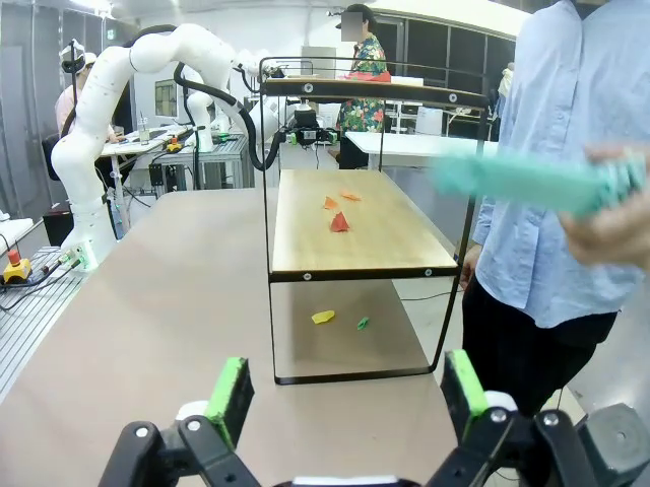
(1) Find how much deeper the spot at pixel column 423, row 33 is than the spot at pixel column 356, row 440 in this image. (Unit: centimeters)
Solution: 342 centimetres
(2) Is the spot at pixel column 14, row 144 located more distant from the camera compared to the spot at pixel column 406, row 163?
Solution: Yep
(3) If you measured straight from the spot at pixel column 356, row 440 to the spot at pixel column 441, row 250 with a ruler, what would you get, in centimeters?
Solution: 24 centimetres
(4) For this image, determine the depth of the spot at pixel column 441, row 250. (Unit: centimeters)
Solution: 42 centimetres
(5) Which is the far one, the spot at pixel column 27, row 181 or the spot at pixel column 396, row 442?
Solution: The spot at pixel column 27, row 181
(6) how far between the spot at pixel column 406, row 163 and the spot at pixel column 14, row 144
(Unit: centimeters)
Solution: 348 centimetres
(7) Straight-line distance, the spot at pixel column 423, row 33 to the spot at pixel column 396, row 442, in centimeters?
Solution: 458 centimetres
